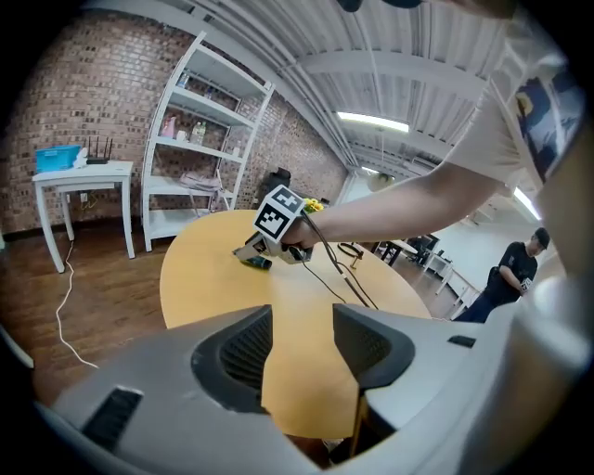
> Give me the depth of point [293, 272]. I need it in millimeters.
395
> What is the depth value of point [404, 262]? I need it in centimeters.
416.2
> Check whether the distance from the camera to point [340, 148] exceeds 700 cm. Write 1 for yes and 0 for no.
0
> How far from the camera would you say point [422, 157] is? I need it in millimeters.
2697
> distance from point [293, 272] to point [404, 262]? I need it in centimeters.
530.3
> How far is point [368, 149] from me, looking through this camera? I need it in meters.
3.830
